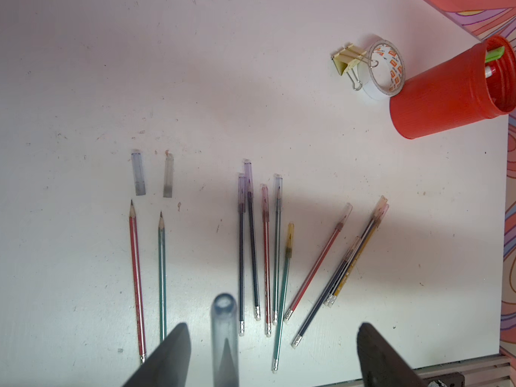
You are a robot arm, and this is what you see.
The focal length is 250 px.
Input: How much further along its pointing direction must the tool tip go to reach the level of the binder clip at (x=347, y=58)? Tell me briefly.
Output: Estimated 403 millimeters.
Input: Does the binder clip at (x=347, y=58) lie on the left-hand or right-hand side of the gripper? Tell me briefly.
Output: Right, as far as I can tell.
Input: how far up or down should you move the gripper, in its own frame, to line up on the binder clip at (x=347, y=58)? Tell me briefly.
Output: It's 89 millimeters up.
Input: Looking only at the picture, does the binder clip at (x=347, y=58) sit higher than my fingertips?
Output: Yes.
